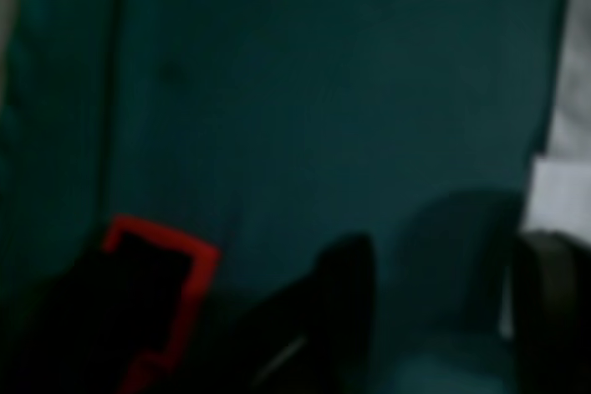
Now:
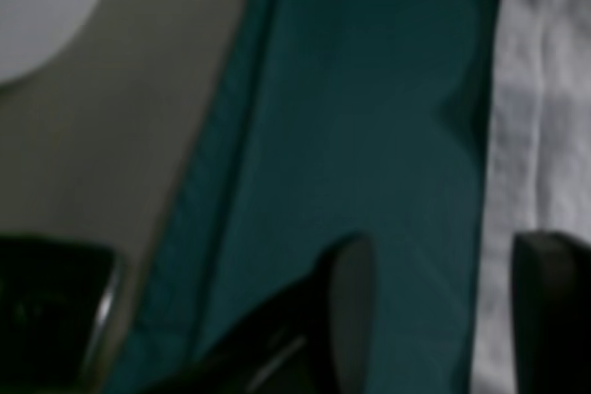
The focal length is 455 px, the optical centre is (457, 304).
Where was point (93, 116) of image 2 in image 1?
out of view
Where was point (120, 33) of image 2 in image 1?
out of view
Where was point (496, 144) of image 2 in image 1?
out of view
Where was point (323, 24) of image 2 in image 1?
out of view
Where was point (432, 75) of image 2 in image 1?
out of view
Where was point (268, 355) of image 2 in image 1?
on the gripper
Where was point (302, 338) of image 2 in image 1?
on the gripper
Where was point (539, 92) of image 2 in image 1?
out of view
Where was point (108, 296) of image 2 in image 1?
out of view
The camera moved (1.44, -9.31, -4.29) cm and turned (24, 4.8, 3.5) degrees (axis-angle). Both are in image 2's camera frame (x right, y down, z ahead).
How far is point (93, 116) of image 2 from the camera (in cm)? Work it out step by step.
Same point in image 1: out of view, so can't triangulate
Depth ≈ 25.5 cm
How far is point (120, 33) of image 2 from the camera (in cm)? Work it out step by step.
Same point in image 1: out of view, so can't triangulate
Depth ≈ 27.7 cm
